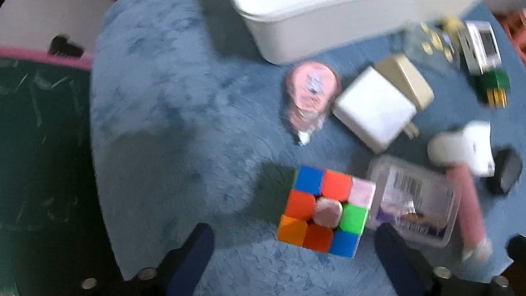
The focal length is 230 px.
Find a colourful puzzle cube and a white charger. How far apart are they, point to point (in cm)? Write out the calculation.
Colourful puzzle cube: at (325, 210), depth ~ 14.8 cm
White charger: at (373, 108), depth ~ 17.9 cm
Difference in the image plane ~ 8.9 cm
Depth difference = 17.9 - 14.8 = 3.1 cm
Distance = sqrt(difference in the image plane**2 + depth difference**2) = sqrt(8.9**2 + 3.1**2) = 9.4 cm
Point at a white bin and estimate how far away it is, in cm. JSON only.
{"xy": [340, 0], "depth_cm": 13.7}
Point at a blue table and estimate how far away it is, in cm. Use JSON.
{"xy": [160, 108], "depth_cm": 22.1}
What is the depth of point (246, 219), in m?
0.202
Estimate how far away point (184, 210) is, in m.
0.206
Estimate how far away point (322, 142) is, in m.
0.206
